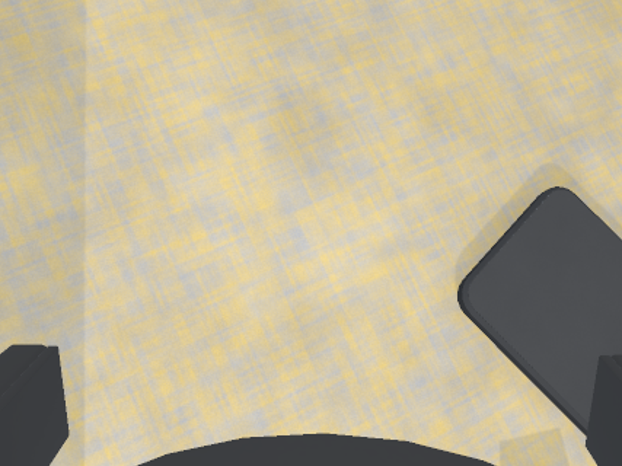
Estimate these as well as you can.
The phone @ (571,302) appears at a camera distance of twenty-six centimetres.
distance from the phone @ (571,302) to the spot at (227,19) is roughly nineteen centimetres
The photo places the spot at (38,73) at a depth of twenty-five centimetres.
The scene depth at the spot at (414,88) is twenty-eight centimetres.
The spot at (558,201) lies at roughly twenty-seven centimetres from the camera.
The distance from the camera to the spot at (590,302) is twenty-six centimetres.
Relative to the camera, the spot at (169,76) sits at a depth of twenty-six centimetres.
